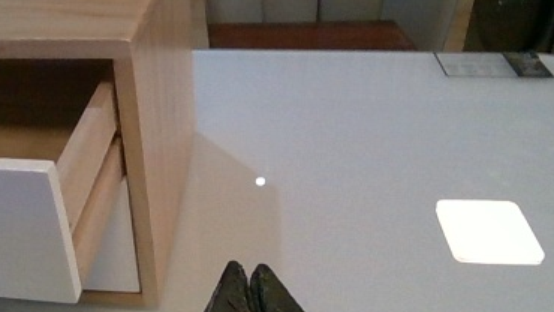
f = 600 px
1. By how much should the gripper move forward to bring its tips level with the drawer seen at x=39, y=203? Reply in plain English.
The approach-axis offset between the TCP and the drawer seen at x=39, y=203 is 0.130 m.
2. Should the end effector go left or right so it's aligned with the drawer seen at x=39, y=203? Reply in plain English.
To bring the tool in line with the drawer seen at x=39, y=203, nudge it left.
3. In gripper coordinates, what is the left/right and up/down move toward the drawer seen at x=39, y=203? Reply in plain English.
In the gripper frame, pointing the fingers straight at the drawer seen at x=39, y=203 calls for a shift of 0.075 m to the left and 0.076 m down.
